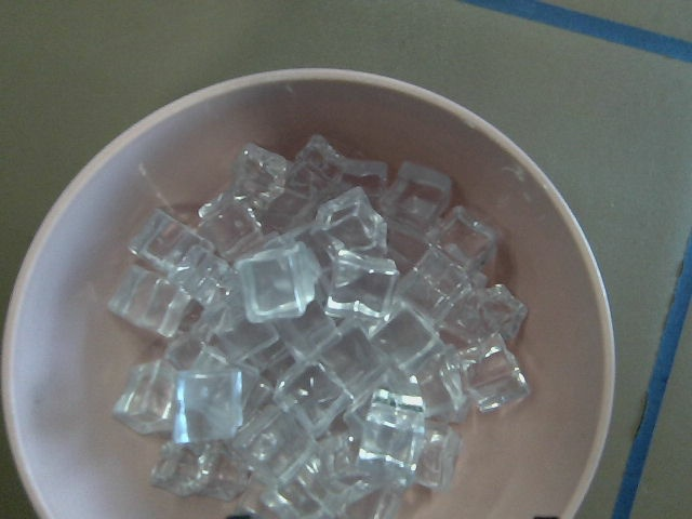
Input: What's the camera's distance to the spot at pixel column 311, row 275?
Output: ~7.5 inches.
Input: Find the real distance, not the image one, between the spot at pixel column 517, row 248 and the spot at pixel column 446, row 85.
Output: ~4.1 inches.
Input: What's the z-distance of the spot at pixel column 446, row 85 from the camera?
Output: ~10.1 inches.
